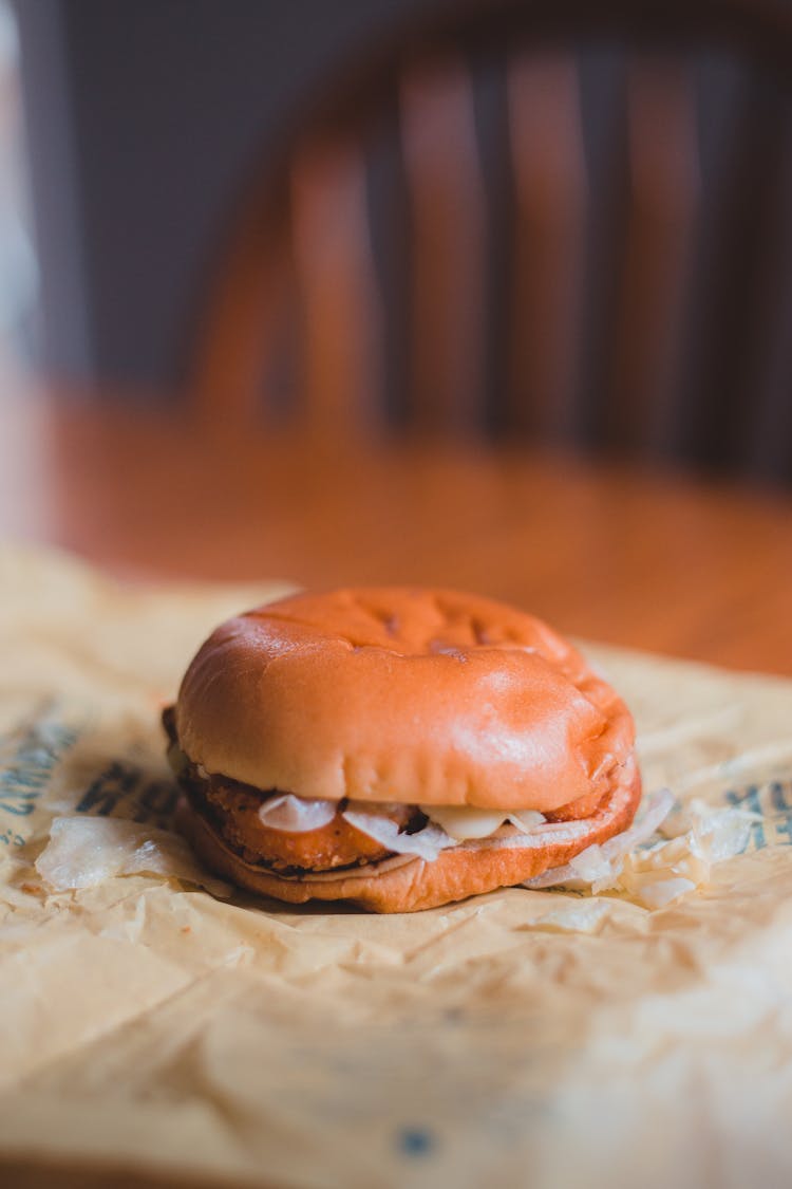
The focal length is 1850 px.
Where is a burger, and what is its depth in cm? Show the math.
Location: (395, 748)
Endpoints: (171, 744), (635, 759)
Span in the image = sqrt((635 - 171)^2 + (759 - 744)^2) = 464 px
Actual span ≈ 10.3 cm
Distance from the camera = focal length * actual span / span in the image = 1850 * 10.3 / 464 = 41.1 cm
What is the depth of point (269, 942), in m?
0.402
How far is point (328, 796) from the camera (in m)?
0.395
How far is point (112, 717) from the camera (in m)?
0.520
